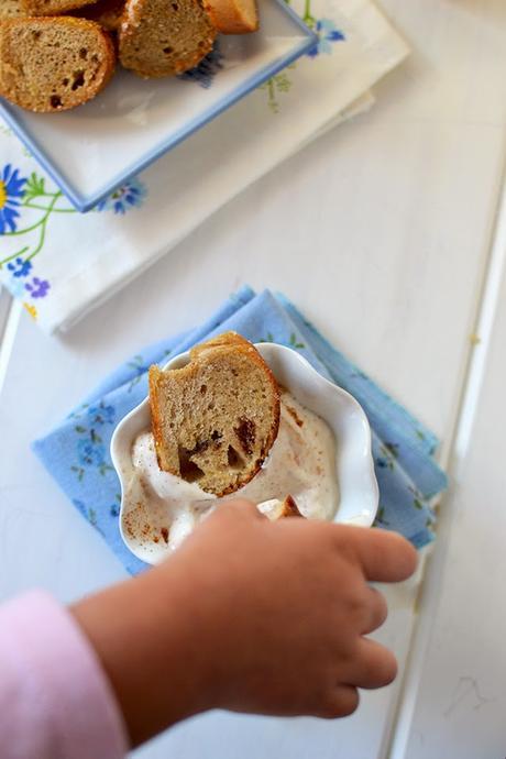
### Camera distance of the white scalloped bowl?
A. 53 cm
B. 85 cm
A

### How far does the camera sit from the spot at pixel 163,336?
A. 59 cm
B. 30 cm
A

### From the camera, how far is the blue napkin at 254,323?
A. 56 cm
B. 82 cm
A

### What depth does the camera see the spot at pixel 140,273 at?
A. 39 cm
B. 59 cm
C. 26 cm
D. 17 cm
B

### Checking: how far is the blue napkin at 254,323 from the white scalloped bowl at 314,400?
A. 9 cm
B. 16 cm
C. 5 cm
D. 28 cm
C

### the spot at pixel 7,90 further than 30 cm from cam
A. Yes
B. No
A

